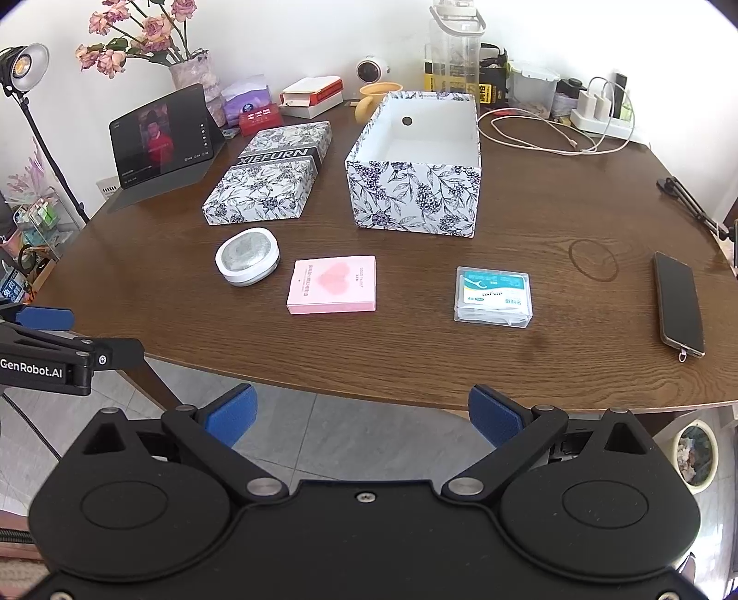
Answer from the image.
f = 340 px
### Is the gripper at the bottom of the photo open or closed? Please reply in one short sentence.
The gripper is open.

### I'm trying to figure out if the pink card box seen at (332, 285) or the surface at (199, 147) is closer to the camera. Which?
the pink card box seen at (332, 285)

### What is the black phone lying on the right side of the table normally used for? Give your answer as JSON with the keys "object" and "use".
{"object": "phone", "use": "making calls, sending messages and using apps"}

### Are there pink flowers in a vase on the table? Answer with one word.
Yes

